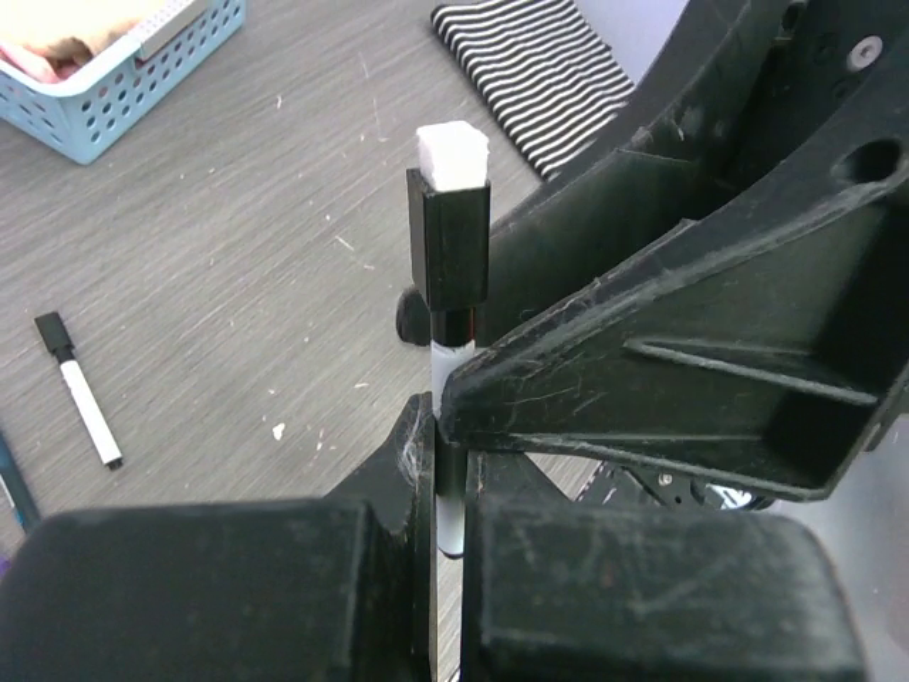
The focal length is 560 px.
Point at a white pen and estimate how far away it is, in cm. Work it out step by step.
Location: (51, 327)
Endpoints: (44, 314), (118, 467)
Size in the image = √((118 - 44)² + (467 - 314)²) = 170 px
Real size ≈ 10.5 cm
Depth = focal length · real size / size in the image = 560 · 10.5 / 170 = 34.6 cm
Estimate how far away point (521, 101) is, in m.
0.535
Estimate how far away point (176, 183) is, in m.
0.401
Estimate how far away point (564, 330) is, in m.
0.094
